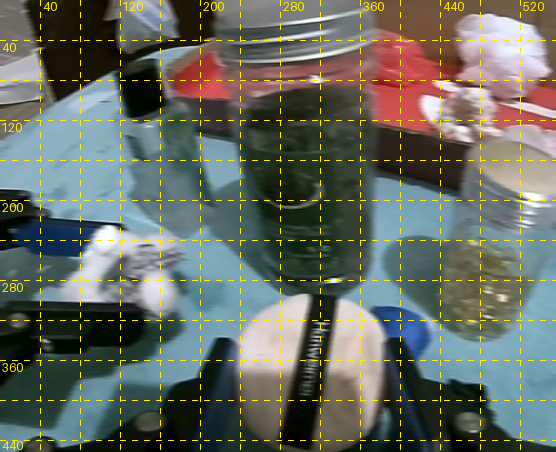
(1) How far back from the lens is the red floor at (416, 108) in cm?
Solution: 31.4 cm
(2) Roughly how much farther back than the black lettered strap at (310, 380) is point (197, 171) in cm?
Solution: 11.5 cm
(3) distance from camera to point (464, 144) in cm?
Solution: 19.6 cm
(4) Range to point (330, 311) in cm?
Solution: 12.1 cm
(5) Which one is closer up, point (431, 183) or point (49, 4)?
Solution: point (431, 183)
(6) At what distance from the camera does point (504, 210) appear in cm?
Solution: 11.3 cm
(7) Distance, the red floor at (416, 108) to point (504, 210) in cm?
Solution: 22.7 cm
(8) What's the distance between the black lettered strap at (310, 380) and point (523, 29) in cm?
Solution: 37.6 cm
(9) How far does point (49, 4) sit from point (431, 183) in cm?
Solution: 126.4 cm
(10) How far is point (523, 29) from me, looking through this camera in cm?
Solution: 29.1 cm
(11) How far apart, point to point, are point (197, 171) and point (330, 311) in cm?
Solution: 13.1 cm
